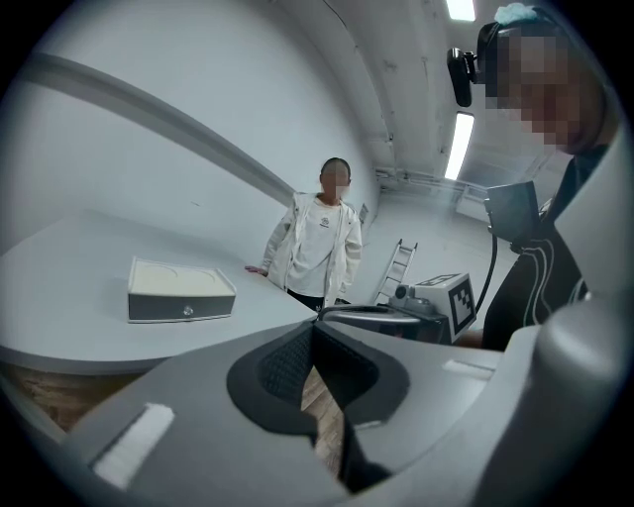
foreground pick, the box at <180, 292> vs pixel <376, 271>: box at <180, 292>
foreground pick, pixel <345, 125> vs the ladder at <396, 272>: pixel <345, 125>
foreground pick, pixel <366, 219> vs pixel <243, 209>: pixel <243, 209>
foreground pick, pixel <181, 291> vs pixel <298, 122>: pixel <181, 291>
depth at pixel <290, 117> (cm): 101.6
